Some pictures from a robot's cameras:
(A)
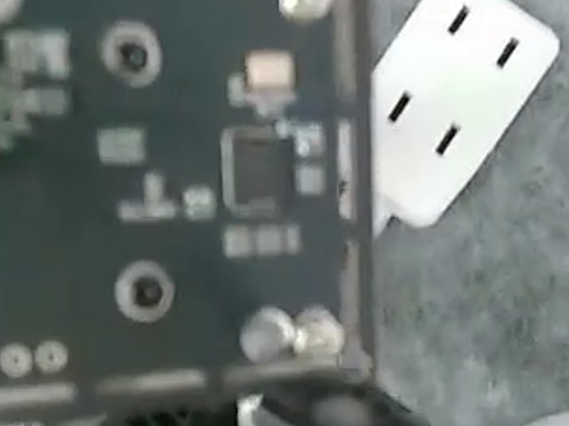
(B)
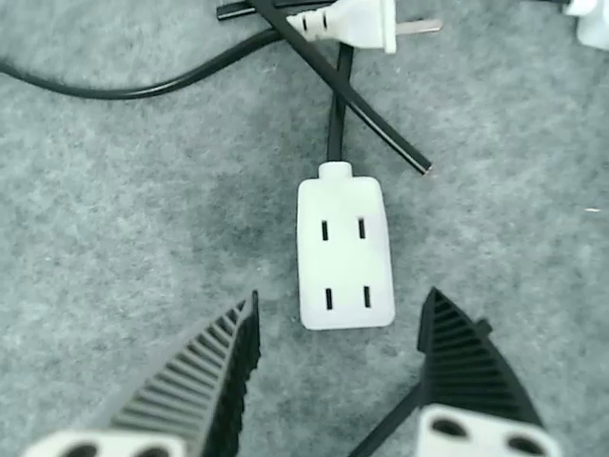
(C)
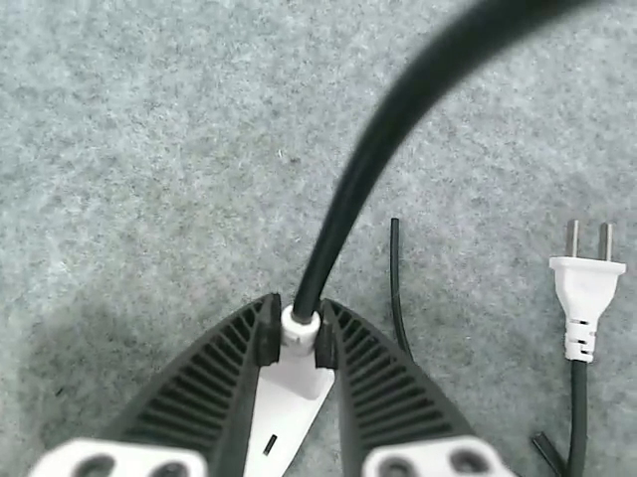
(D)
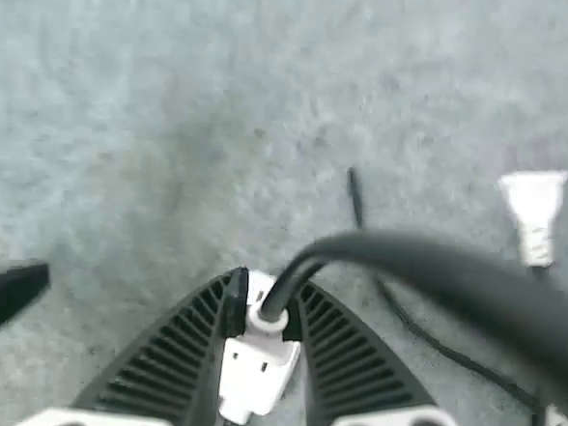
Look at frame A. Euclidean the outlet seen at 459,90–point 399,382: 7 cm
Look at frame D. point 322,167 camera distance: 21 cm
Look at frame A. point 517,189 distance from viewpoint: 19 cm
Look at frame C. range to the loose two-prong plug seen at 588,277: 17 cm
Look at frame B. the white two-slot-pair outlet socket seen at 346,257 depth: 14 cm
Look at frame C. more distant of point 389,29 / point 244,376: Point 389,29
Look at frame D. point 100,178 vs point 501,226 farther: Point 100,178
